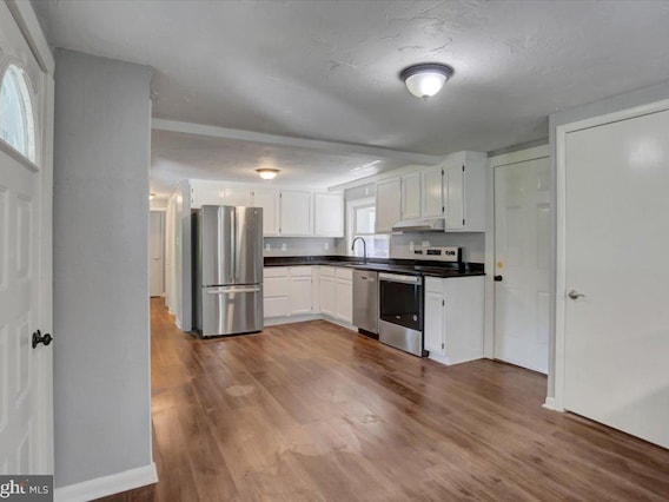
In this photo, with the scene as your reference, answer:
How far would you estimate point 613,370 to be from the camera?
8.27ft

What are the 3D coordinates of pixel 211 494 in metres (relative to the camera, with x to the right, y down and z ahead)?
(-0.61, 1.21, 1.95)

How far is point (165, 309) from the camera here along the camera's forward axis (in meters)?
7.38

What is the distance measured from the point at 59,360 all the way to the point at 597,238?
3.27 m

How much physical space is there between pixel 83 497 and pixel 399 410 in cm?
195

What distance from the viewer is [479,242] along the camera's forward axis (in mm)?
4204

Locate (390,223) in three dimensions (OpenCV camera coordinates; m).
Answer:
(0.74, -0.37, 5.07)

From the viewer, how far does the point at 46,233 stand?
1.83 m

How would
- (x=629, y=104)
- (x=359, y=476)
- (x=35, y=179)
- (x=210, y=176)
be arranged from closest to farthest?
(x=35, y=179)
(x=359, y=476)
(x=629, y=104)
(x=210, y=176)

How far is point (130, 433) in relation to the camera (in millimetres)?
2043

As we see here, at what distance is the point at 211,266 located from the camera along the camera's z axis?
508cm

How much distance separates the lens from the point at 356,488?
6.45ft

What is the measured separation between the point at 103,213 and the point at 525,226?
3.50m

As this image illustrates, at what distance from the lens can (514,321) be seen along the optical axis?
3860 millimetres

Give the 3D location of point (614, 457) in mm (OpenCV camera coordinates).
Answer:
(1635, 1207, 2194)

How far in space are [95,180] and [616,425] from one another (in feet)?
11.4

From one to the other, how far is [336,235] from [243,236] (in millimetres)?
1850

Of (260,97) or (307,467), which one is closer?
(307,467)

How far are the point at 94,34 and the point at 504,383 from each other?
373cm

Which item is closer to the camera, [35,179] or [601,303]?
[35,179]

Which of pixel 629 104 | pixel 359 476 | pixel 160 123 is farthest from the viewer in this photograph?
pixel 160 123

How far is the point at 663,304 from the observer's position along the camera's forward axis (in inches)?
90.1

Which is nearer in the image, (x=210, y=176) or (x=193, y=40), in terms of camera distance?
(x=193, y=40)
